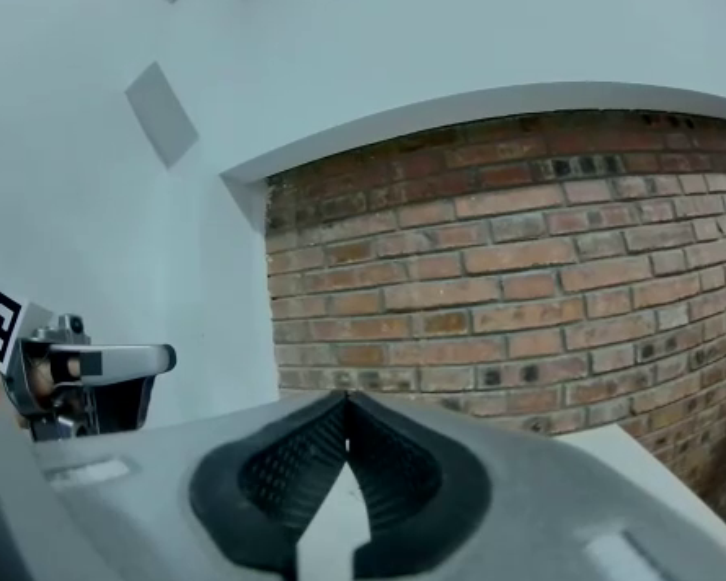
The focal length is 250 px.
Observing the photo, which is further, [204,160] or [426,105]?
[204,160]

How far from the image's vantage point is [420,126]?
0.45m

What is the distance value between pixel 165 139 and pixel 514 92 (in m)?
0.78

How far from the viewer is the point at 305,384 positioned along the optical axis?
0.59 m

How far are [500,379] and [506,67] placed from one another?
0.60 m

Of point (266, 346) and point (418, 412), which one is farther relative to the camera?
point (266, 346)

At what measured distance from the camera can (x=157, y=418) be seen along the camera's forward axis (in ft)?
1.20

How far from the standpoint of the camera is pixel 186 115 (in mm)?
410

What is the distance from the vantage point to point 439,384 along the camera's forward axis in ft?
1.65

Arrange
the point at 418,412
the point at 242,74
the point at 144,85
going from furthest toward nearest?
the point at 242,74 → the point at 144,85 → the point at 418,412

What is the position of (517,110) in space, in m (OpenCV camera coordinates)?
(0.326, -0.361, 0.391)

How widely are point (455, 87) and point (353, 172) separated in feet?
0.98

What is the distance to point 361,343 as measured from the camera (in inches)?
21.83

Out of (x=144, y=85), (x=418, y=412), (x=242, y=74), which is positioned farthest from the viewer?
(x=242, y=74)

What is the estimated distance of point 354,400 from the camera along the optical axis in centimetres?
10.3

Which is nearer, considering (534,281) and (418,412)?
(418,412)

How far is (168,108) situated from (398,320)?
73.3 cm

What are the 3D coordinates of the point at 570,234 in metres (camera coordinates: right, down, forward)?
(0.434, -0.110, 0.429)

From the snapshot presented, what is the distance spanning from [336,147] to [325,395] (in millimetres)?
534

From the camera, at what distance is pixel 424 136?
0.51 m

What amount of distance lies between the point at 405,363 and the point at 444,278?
199mm

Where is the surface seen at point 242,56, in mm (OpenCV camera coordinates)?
(-331, -661, 476)

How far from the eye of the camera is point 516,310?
1.521 ft
